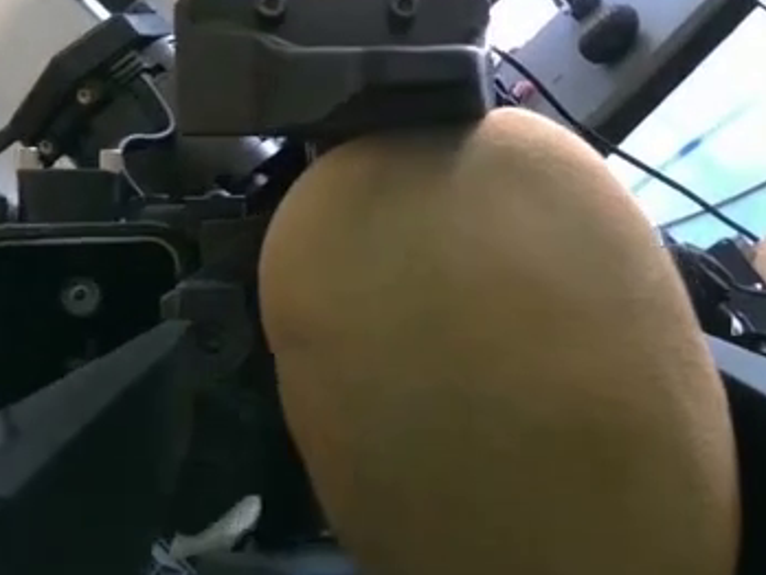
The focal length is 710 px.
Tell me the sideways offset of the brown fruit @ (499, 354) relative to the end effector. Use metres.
right by 0.004

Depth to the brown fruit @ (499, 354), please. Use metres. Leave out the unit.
0.073

